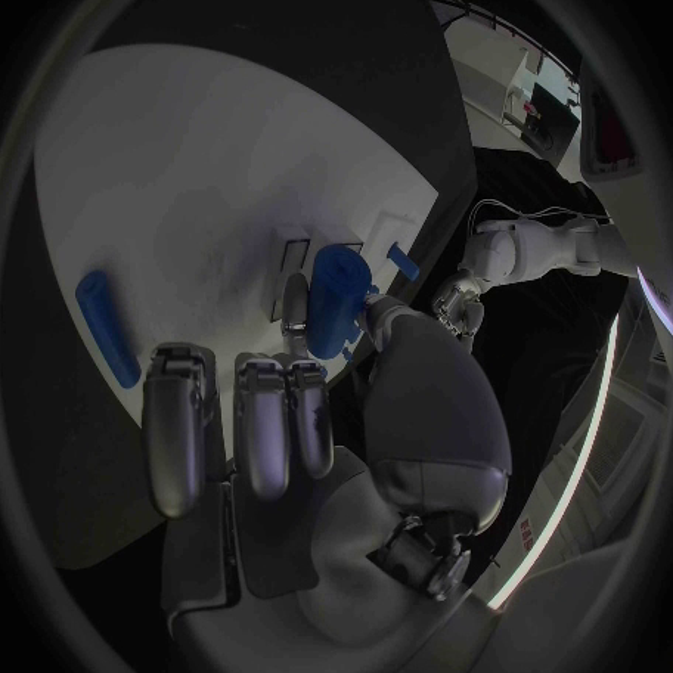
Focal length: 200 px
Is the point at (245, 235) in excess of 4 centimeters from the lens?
yep
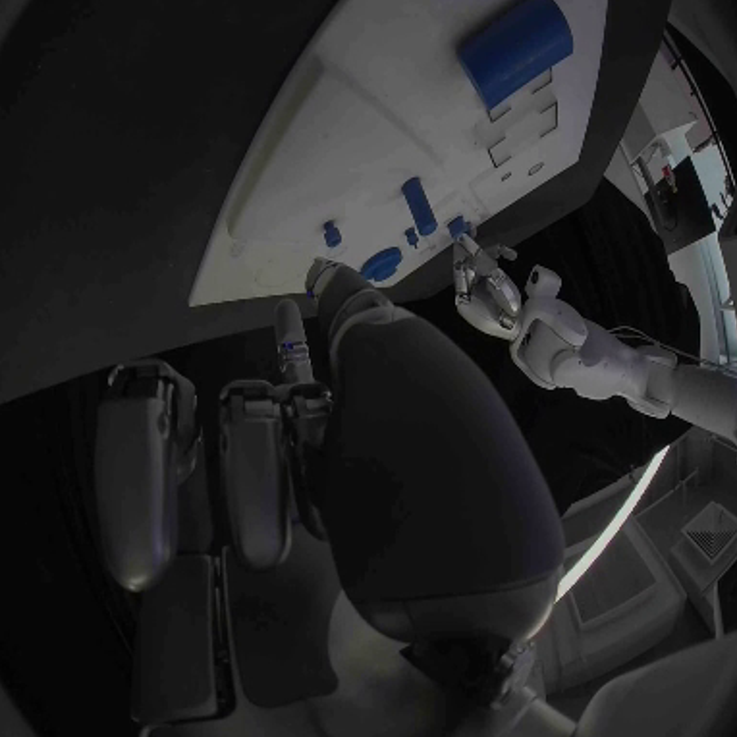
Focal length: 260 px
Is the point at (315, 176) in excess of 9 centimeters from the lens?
yep
